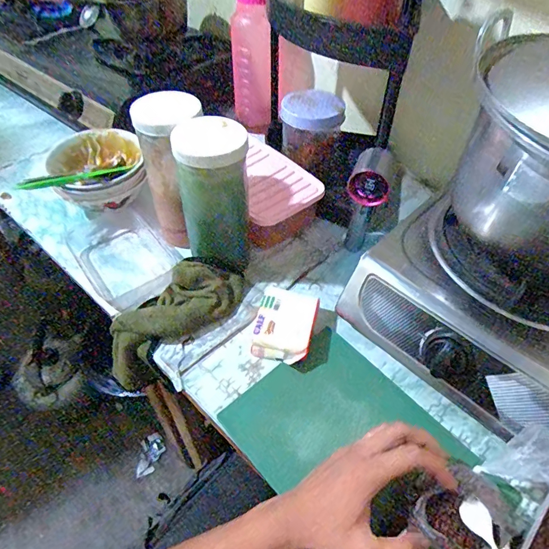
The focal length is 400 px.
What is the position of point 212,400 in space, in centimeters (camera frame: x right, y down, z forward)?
(-7.4, 14.9, 47.5)

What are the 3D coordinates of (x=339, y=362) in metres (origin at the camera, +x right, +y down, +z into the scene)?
(0.082, 0.111, 0.505)

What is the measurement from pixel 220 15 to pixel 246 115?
0.312 m

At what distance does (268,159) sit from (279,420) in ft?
1.417

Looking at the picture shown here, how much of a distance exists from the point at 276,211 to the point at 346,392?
28.5 centimetres

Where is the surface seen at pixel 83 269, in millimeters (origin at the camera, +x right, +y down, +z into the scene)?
(-295, -7, 620)

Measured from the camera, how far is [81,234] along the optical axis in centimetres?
66.0

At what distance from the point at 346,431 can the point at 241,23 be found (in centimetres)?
74.3

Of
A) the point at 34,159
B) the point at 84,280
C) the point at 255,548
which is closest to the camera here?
the point at 255,548

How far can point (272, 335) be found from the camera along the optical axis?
1.637 feet

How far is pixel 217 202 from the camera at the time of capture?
508 millimetres

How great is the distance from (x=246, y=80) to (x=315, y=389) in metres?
0.664

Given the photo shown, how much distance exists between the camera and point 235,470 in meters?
0.602

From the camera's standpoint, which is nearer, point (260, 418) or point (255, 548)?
point (255, 548)

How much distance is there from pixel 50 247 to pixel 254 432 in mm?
439

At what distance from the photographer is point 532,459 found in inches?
16.16

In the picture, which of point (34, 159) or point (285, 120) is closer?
point (285, 120)

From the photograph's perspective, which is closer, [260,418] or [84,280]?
[260,418]

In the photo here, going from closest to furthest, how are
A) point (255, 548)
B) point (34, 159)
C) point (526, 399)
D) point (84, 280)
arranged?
point (255, 548) < point (526, 399) < point (84, 280) < point (34, 159)

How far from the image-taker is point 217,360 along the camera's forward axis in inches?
20.08

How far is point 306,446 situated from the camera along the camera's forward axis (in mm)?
443

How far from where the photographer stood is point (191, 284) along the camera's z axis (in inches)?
21.94

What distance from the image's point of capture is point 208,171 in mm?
457
